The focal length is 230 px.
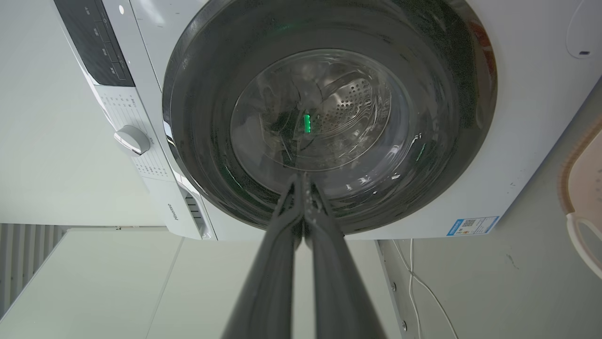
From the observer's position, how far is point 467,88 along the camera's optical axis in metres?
0.308

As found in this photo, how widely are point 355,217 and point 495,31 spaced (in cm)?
37.9

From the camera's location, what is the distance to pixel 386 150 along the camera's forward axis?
1.392 ft

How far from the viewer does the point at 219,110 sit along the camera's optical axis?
0.334m

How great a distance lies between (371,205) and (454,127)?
0.681 feet

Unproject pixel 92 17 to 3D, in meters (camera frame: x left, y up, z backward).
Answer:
(0.305, 0.220, -0.325)

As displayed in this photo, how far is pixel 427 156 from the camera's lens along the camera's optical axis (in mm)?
390

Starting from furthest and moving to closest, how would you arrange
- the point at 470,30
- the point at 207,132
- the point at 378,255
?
the point at 378,255
the point at 207,132
the point at 470,30

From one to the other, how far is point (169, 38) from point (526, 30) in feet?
1.692

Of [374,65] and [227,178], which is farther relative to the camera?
[227,178]

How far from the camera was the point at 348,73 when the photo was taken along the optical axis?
34.5 centimetres

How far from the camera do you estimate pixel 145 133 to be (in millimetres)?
436

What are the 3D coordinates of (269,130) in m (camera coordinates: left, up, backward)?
(0.052, 0.065, -0.420)

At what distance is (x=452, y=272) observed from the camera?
0.781 metres

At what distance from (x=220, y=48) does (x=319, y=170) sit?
0.957ft

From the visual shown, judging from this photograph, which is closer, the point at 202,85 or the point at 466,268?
the point at 202,85

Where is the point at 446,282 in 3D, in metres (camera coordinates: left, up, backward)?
(-0.545, -0.427, -0.821)

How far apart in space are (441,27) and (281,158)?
1.056ft

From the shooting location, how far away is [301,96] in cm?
38.5

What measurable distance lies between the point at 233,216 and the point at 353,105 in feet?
1.045

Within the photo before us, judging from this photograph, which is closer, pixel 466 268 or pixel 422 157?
pixel 422 157

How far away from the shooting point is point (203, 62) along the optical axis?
0.291 metres

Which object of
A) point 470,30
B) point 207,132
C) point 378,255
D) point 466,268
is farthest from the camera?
point 378,255
